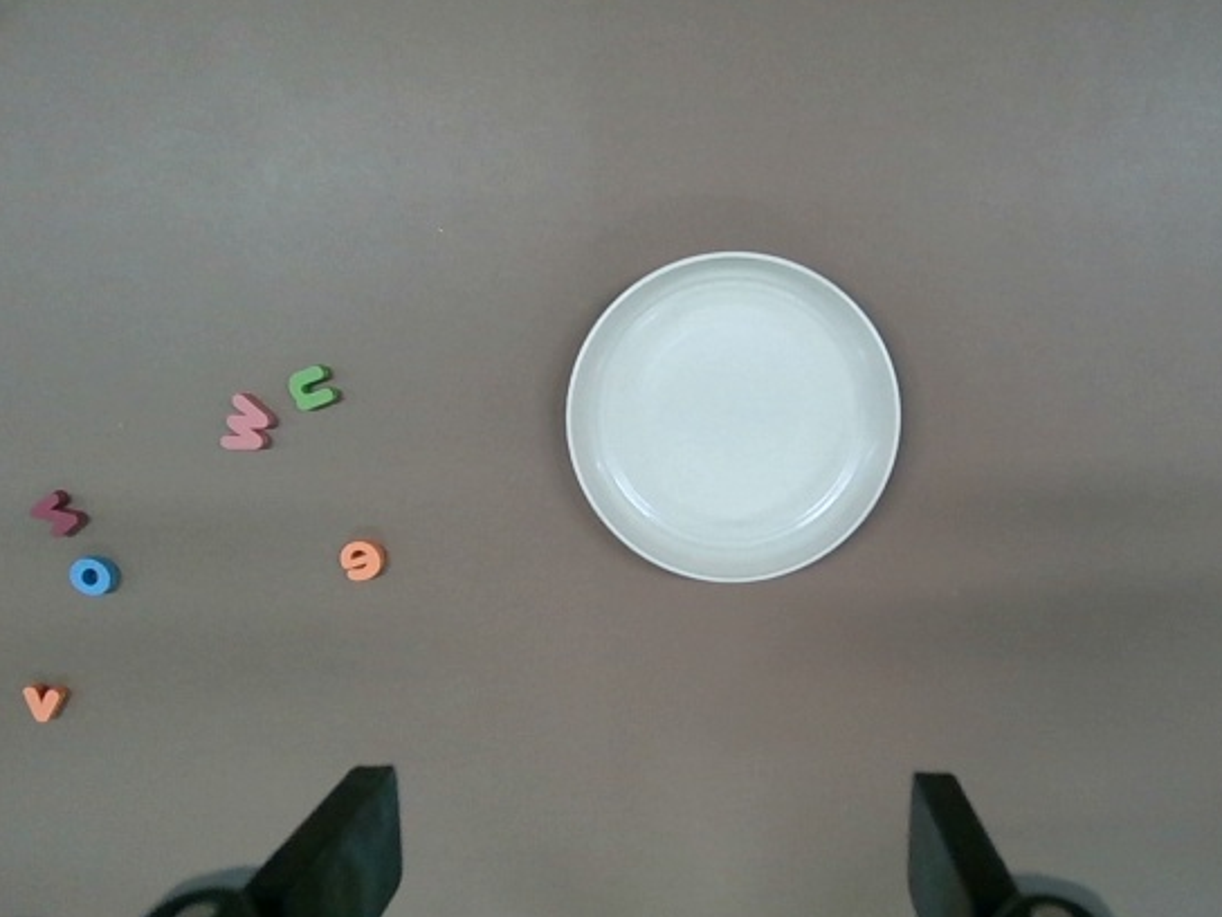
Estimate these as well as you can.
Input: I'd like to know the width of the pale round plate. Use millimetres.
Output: 198 mm or so.
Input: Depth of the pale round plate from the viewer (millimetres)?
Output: Around 536 mm.
